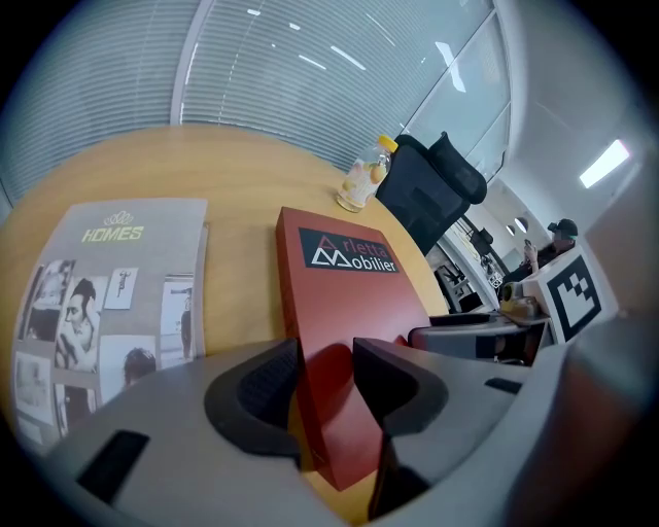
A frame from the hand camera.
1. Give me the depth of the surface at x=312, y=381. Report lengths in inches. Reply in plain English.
The estimated depth of the surface at x=312, y=381 from the camera is 3.2 in.
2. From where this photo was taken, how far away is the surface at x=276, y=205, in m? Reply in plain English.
Looking through the camera, the surface at x=276, y=205 is about 0.231 m away.
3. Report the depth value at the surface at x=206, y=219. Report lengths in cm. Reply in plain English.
The range from the camera to the surface at x=206, y=219 is 15.5 cm.
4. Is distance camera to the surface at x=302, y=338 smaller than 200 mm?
Yes.
